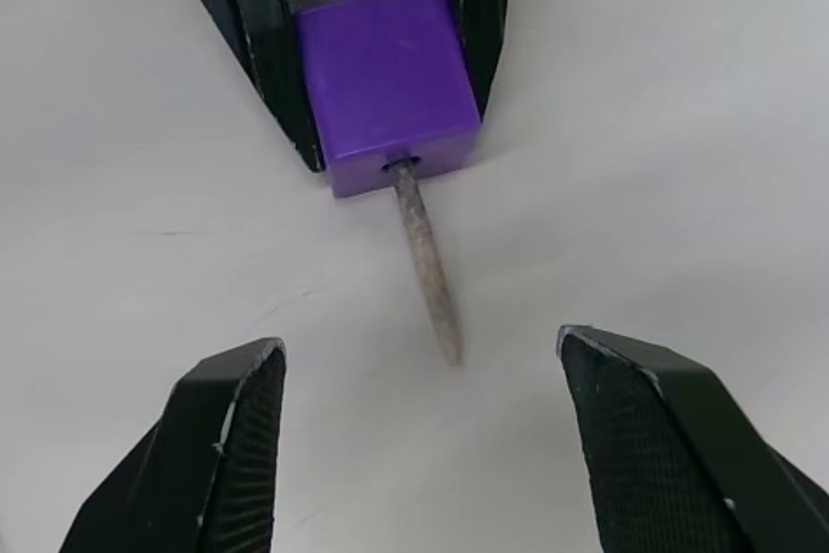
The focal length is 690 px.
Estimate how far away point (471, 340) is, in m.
0.138
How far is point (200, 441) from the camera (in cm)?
6.7
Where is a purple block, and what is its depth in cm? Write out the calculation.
Location: (387, 83)
Edges: (311, 106), (464, 68)
Size in pixels = sqrt((464 - 311)^2 + (106 - 68)^2) = 158 px
Actual size ≈ 2.9 cm
Depth = focal length * actual size / size in pixels = 690 * 2.9 / 158 = 12.7 cm
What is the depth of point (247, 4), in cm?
11.6
